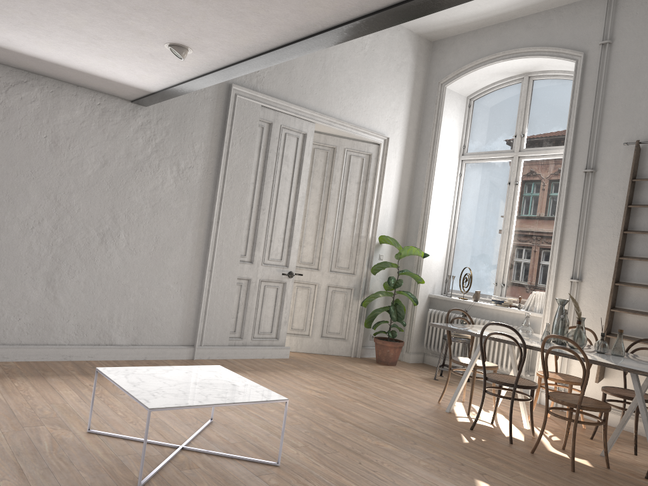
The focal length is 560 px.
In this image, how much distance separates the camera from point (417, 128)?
7790 mm

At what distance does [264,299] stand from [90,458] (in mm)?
3523

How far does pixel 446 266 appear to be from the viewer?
7782 millimetres

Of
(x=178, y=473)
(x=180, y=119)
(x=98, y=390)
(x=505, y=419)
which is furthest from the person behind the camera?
(x=180, y=119)

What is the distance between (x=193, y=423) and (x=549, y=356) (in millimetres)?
3952

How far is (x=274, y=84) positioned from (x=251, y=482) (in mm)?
4509

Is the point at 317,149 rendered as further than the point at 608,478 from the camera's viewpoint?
Yes

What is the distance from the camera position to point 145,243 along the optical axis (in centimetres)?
550

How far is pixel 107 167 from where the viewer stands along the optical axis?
522 cm

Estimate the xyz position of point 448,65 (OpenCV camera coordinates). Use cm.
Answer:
(168, -246, 756)

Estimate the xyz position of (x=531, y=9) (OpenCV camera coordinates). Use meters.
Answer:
(2.43, -2.78, 6.56)

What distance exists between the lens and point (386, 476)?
335 cm

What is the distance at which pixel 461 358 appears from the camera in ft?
17.9

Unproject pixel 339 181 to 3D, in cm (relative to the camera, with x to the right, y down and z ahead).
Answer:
(20, -86, 724)

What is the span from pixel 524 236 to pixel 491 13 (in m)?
2.74

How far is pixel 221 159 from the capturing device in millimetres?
5901

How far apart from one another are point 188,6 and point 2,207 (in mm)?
2808

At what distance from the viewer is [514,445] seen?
14.2 ft

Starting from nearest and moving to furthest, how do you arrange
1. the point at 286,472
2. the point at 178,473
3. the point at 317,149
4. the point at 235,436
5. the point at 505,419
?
the point at 178,473 → the point at 286,472 → the point at 235,436 → the point at 505,419 → the point at 317,149

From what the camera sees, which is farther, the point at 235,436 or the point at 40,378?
the point at 40,378

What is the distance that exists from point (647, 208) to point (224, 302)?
437cm

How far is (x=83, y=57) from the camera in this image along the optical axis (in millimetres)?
4130
